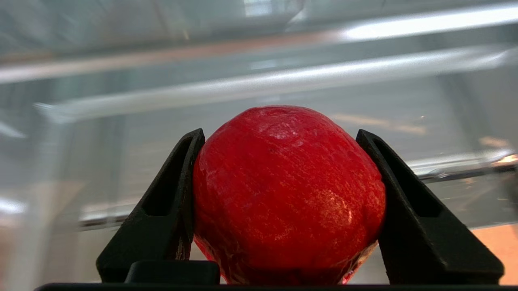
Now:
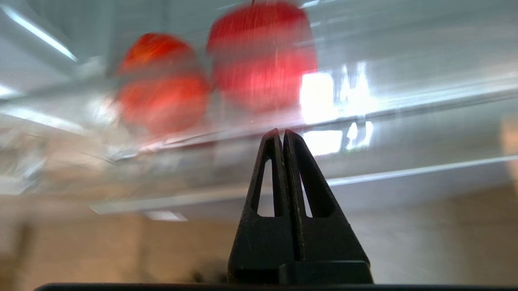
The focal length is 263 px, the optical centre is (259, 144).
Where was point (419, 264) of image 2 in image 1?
out of view
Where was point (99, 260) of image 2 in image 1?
out of view
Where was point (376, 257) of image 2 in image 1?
out of view
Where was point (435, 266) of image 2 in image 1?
out of view
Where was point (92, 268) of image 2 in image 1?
out of view
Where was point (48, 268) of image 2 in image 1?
out of view
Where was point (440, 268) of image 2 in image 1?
out of view
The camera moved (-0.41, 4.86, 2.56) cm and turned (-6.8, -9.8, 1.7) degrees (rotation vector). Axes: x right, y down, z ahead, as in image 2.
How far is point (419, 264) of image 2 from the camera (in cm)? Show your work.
In image 1: out of view, so can't triangulate
Estimated depth ≈ 87.0 cm
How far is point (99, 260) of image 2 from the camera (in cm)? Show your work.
In image 1: out of view, so can't triangulate
Estimated depth ≈ 124.7 cm
